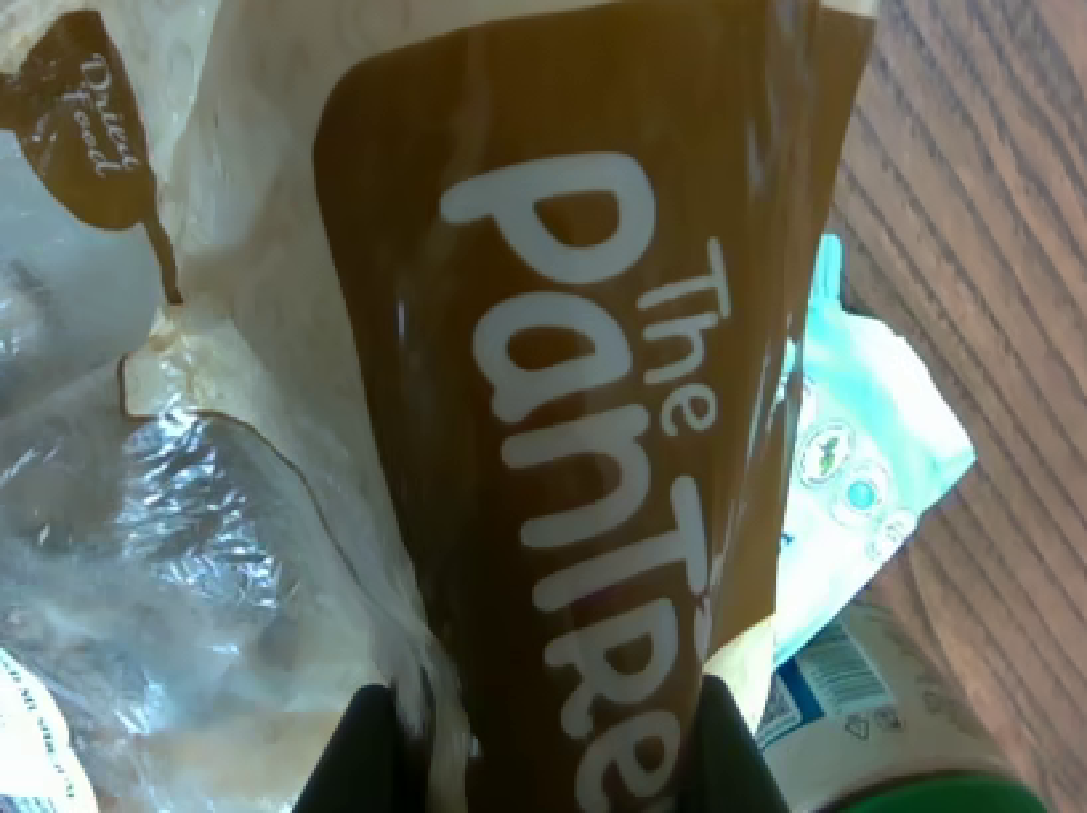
Someone faces the lens and wants the white barcode label at column 843, row 678. Starting from the brown label at column 572, row 168, which way should they reach, their right or left? Format: JSON

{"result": "left"}

A robot reported the brown label at column 572, row 168 as the more distant object compared with the white barcode label at column 843, row 678. Was that report accurate? Format: JSON

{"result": "no"}

Which side of the brown label at column 572, row 168 is the midpoint between the white barcode label at column 843, row 678 and the brown label at column 572, row 168, right or left? Format: JSON

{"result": "right"}

